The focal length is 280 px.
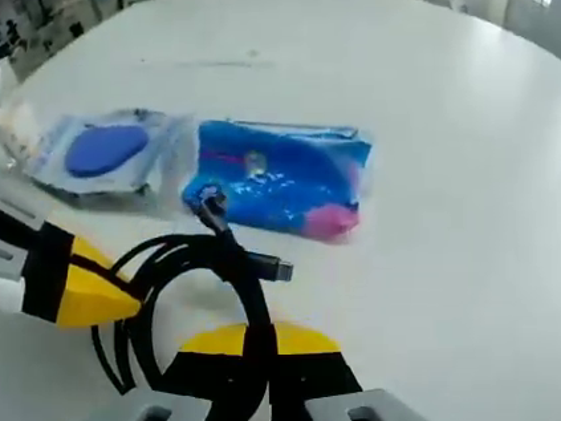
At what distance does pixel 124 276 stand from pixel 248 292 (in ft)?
0.261

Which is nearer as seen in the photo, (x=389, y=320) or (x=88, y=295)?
(x=88, y=295)

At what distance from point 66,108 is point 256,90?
1.017ft

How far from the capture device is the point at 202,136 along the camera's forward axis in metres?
0.197

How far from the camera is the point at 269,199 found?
0.660 ft

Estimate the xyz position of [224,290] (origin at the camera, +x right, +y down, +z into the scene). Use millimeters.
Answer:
(-34, 51, 171)

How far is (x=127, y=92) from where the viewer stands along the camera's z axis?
323 millimetres

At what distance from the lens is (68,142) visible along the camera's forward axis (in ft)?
0.848

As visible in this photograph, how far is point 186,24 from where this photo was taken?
480 mm

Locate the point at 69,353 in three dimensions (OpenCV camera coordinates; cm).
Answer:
(-14.6, 10.6, 13.9)

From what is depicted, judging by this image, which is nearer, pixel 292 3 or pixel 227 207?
pixel 227 207

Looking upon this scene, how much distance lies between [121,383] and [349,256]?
171 millimetres

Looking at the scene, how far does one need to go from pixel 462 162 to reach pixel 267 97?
21.2 cm

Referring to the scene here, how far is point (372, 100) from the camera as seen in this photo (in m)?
0.279

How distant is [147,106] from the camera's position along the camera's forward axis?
0.295 metres

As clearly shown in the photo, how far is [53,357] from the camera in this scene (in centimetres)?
13.5
